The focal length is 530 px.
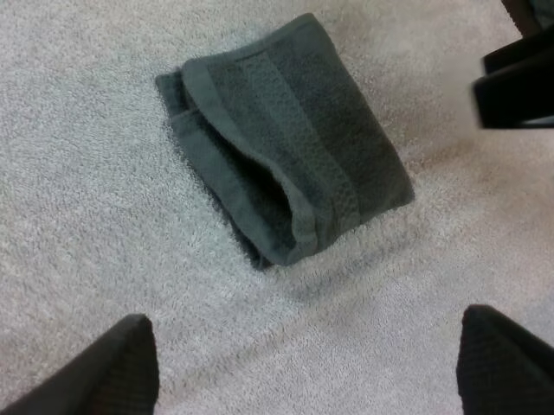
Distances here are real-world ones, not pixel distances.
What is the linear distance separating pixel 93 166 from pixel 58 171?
19 millimetres

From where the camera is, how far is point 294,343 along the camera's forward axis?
33.3 cm

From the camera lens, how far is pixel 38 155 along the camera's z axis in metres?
0.293

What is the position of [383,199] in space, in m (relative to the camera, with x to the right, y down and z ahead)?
(0.069, -0.013, 0.384)

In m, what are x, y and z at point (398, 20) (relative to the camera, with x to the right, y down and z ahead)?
(0.100, -0.179, 0.481)

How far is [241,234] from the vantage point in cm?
33.8

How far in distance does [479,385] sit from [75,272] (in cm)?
24.0

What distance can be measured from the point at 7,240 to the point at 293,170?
172 millimetres

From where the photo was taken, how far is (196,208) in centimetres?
32.8

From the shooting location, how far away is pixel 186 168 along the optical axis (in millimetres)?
334

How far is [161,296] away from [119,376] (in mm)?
226

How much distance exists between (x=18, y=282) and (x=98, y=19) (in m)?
0.172

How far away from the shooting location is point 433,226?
0.425 m

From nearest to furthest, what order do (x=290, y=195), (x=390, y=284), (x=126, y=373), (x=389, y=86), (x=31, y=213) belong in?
(x=126, y=373) → (x=31, y=213) → (x=290, y=195) → (x=390, y=284) → (x=389, y=86)

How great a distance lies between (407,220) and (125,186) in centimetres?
21.6

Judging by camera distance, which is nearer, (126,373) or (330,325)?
(126,373)

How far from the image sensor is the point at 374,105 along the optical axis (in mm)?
433

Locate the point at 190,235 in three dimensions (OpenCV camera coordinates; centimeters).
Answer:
(-5.9, 1.1, 32.1)

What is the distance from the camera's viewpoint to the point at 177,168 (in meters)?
0.331

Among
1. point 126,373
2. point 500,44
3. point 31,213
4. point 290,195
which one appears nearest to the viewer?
point 126,373

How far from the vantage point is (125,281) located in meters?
0.294

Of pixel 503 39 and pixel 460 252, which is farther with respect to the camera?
pixel 503 39
